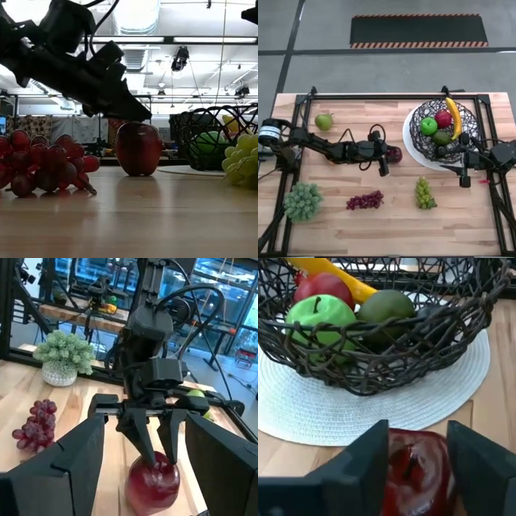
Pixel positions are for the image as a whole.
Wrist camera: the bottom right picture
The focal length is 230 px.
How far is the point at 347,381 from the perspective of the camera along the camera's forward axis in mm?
223

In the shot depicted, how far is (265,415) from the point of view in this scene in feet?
0.829

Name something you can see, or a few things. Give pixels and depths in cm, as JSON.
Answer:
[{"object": "dark red apple", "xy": [413, 472], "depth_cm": 11.1}]

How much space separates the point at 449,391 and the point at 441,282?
0.954ft

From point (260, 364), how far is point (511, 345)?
0.347 meters

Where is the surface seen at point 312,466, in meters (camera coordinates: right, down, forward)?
(-0.065, 0.070, 0.206)

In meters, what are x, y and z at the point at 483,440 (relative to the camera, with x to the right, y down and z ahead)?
(0.034, 0.019, 0.081)

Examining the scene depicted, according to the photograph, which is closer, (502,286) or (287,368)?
(502,286)

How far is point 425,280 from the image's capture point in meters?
0.465

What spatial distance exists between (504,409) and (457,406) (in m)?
0.048

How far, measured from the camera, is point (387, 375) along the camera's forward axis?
21.3cm

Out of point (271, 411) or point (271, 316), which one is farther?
point (271, 316)

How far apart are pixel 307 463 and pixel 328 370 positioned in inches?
3.35

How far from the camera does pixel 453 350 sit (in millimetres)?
227

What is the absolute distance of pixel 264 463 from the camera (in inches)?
8.32

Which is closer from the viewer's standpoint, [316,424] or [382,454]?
[382,454]

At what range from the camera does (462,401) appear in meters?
0.244

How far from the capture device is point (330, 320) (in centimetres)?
24.5
